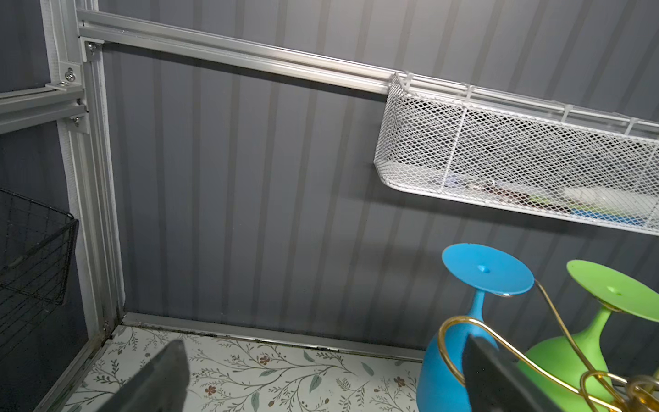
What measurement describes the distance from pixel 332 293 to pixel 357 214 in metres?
0.163

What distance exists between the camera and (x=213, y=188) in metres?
0.505

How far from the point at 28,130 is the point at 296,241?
15.30 inches

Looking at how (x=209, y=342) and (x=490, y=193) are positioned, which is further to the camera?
(x=209, y=342)

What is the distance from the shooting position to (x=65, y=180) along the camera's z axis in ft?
1.457

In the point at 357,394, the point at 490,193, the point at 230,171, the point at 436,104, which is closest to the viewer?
the point at 436,104

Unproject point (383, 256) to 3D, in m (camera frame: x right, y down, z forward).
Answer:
(0.096, 0.082, 0.564)

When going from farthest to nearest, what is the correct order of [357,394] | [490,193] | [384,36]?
1. [357,394]
2. [384,36]
3. [490,193]

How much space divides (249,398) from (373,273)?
27.3cm

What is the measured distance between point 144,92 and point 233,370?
17.02 inches

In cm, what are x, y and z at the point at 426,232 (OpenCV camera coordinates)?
(16.8, 4.2, 54.4)

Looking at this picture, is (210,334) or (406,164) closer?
(406,164)

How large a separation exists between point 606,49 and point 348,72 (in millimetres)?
361

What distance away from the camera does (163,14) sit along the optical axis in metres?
0.397

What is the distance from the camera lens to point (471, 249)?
0.318 metres

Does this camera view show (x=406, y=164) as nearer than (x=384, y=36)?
Yes

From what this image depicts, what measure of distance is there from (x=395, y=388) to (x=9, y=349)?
558mm

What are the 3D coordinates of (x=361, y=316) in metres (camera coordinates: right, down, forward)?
(0.061, 0.199, 0.624)

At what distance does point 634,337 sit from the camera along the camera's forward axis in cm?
65.3

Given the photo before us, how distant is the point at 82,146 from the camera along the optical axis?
439 mm

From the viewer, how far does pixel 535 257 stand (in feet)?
1.865

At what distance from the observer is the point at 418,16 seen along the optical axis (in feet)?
1.310

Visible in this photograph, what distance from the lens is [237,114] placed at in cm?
45.4
